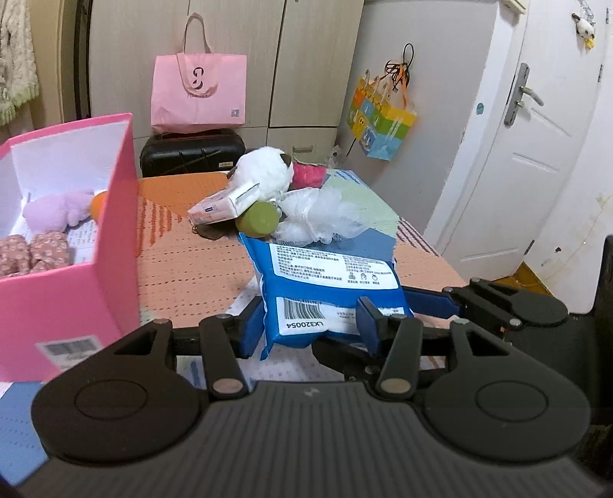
the blue wet-wipe pack at (330, 284) depth (from camera) ... 18.0 centimetres
measured depth of the pink box at (65, 284) ... 9.9 centimetres
the pink tote bag at (199, 92) range from camera ... 78.6 centimetres
direct distance point (162, 26)–the patchwork cover at (192, 261) ... 90.2 centimetres
point (105, 76) camera distance ... 66.7 centimetres
depth to the black suitcase at (192, 153) ... 81.0 centimetres
the patchwork cover at (192, 261) depth (from camera) ... 27.0 centimetres
range the black suitcase at (192, 153) to the pink tote bag at (199, 92) ... 20.7 centimetres
